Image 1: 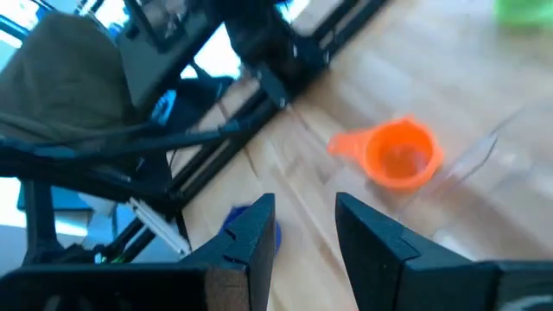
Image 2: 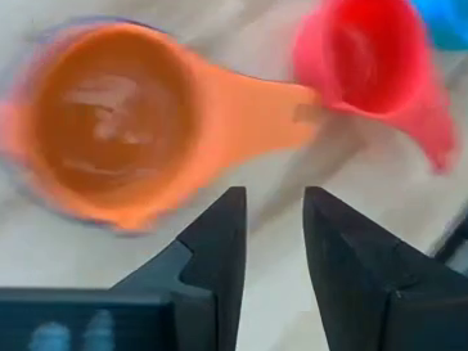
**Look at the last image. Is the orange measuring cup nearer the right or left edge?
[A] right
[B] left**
B

